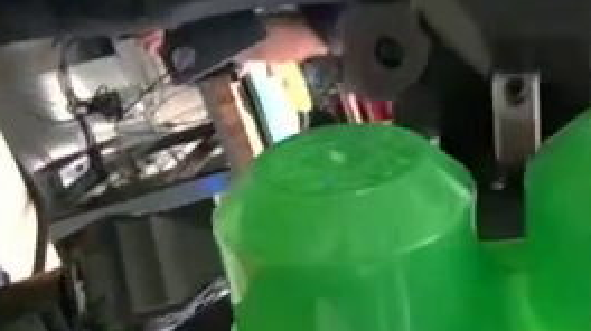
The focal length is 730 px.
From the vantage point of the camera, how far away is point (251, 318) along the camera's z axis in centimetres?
7.1

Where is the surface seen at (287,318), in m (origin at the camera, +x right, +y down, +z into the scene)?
(0.000, 0.014, 0.067)

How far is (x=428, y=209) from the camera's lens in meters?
0.067

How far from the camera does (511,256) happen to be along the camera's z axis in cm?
7.7

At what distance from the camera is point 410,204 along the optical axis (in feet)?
0.219

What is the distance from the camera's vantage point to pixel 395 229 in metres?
0.065

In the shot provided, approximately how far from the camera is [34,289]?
1.594ft

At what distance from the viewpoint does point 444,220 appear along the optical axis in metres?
0.067

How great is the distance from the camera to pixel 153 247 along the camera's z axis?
465 mm

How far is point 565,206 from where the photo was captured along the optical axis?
65mm
